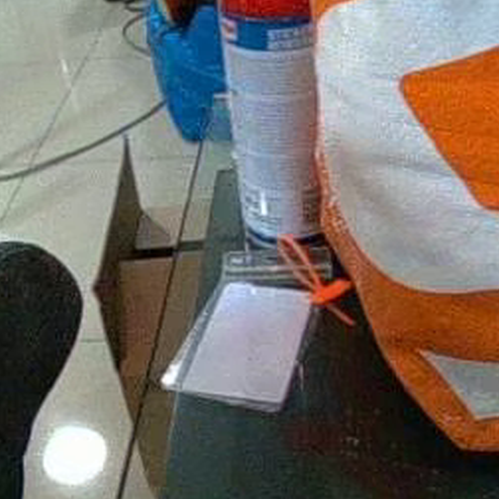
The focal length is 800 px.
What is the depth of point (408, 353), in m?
0.327
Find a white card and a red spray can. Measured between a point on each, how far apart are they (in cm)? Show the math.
White card: pixel (246, 347), depth ≈ 39.5 cm
Red spray can: pixel (270, 56), depth ≈ 38.0 cm
Offset across the image ≈ 14.1 cm
Depth offset = 39.5 − 38.0 = 1.5 cm
Straight-line distance = √(offset across the image² + depth offset²) = √(14.1² + 1.5²) = 14.2 cm
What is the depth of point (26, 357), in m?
0.087
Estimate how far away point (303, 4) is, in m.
0.366
